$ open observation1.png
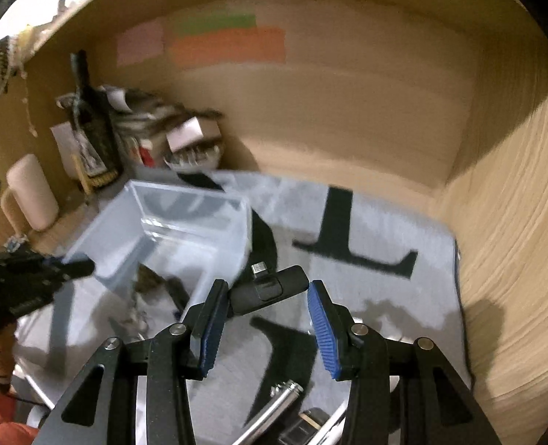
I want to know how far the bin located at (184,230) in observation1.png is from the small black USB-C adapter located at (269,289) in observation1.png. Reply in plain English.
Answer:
19.9 cm or so.
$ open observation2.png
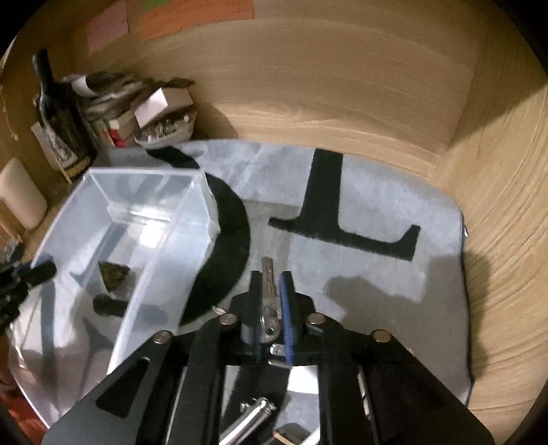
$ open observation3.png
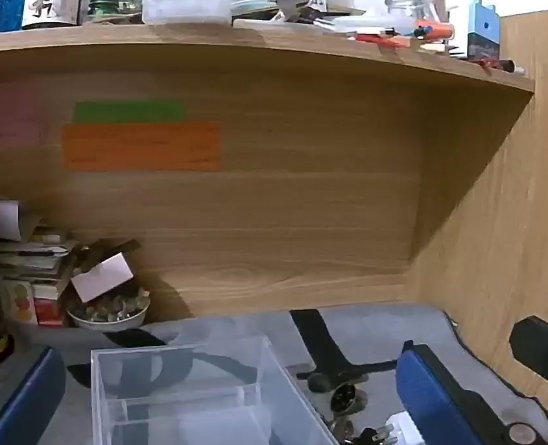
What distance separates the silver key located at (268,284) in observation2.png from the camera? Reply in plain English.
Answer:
Estimated at 11.1 cm.
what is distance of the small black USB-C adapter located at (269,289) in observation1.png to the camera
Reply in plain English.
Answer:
Close to 11.1 cm.
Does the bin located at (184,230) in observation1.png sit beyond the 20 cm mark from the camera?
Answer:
yes
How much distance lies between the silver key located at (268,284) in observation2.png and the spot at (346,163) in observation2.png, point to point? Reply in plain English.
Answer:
Approximately 21.7 cm.
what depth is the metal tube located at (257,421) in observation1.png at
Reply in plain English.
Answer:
About 12.5 cm.
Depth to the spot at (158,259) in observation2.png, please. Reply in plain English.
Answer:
Around 11.8 cm.
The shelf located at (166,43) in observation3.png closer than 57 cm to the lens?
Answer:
yes
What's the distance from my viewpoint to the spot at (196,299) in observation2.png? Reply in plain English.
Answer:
Estimated at 17.1 cm.
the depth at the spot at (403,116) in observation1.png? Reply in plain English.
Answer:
Close to 28.7 cm.
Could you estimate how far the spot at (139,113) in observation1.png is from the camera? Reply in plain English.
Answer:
The camera is 31.3 cm from the spot at (139,113) in observation1.png.
